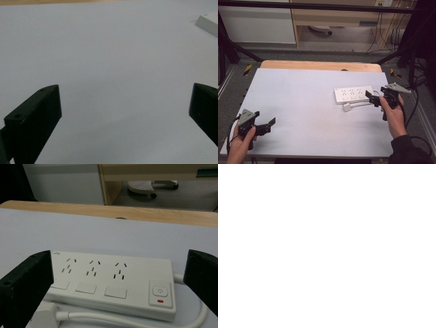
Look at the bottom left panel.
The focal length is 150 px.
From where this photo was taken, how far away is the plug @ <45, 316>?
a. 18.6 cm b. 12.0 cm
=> a.
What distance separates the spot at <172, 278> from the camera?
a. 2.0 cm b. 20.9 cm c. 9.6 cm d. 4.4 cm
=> b.
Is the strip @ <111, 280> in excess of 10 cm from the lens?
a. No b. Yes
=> b.
